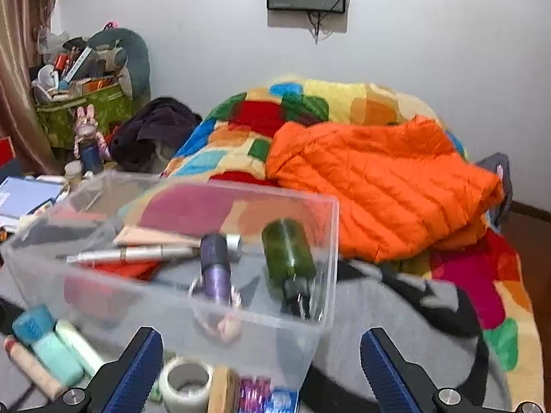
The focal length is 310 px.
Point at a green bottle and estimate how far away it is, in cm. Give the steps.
Location: (288, 253)
Opposite edges: (267, 272), (315, 264)
Span in the image = sqrt((315 - 267)^2 + (272 - 264)^2) = 49 px
Actual span ≈ 4.3 cm
Depth = focal length * actual span / span in the image = 310 * 4.3 / 49 = 27.2 cm
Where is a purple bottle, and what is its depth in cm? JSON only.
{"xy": [214, 271], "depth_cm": 26.2}
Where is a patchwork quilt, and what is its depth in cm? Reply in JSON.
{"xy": [316, 109], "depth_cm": 81.9}
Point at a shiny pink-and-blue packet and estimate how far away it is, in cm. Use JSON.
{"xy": [268, 400], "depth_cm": 18.4}
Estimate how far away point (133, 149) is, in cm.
97.0
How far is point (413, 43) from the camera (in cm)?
120.7
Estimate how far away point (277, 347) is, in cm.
17.5
